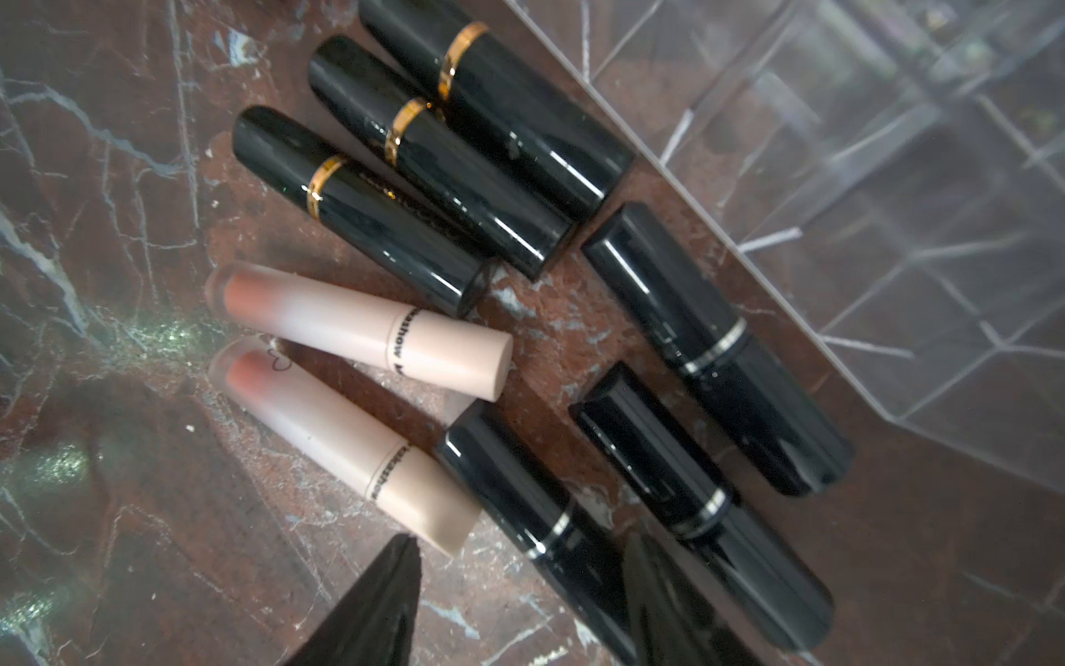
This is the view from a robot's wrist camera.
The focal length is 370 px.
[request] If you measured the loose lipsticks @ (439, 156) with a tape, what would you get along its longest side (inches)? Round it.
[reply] About 3 in
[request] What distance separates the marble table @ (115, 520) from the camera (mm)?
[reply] About 150 mm
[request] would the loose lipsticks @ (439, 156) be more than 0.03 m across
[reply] Nope
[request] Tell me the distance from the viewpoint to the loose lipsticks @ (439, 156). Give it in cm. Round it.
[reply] About 9 cm
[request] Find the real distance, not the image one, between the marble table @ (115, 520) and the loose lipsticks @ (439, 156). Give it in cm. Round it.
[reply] About 19 cm
